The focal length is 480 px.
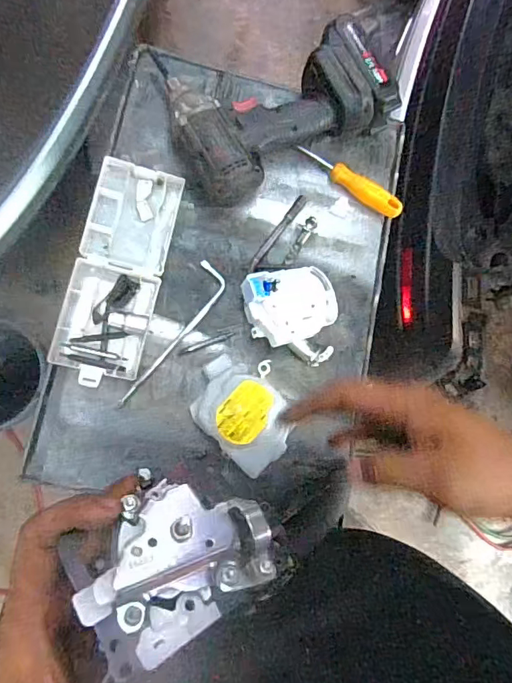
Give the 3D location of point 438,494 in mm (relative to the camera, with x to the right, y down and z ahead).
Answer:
(108, 90, 288)

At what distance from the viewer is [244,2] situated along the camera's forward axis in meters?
1.519

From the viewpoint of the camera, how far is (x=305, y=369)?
1.709 ft

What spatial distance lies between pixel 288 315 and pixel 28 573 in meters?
0.312

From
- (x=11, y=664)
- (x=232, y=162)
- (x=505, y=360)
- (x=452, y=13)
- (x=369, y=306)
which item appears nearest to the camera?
(x=11, y=664)

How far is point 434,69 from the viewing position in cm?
102.1

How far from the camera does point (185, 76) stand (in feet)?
1.724

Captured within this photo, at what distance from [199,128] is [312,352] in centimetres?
25.6

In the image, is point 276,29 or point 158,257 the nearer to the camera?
point 158,257

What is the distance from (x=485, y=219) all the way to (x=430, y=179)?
0.460ft

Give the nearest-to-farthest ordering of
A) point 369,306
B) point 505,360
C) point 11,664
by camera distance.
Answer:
point 11,664 → point 369,306 → point 505,360

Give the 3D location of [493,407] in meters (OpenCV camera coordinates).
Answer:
(0.748, 0.206, 1.520)

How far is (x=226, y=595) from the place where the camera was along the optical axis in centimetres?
24.6

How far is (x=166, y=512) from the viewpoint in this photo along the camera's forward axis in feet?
0.818

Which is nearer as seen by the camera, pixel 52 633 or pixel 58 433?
pixel 52 633

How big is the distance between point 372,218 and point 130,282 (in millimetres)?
282

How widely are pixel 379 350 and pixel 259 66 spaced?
1.073 meters

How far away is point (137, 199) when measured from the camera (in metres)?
0.507

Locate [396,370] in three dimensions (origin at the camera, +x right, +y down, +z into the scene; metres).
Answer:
(0.331, 0.067, 1.137)

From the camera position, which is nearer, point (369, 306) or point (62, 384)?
point (62, 384)

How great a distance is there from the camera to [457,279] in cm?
97.2

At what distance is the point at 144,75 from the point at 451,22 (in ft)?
2.728

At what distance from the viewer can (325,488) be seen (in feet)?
1.517
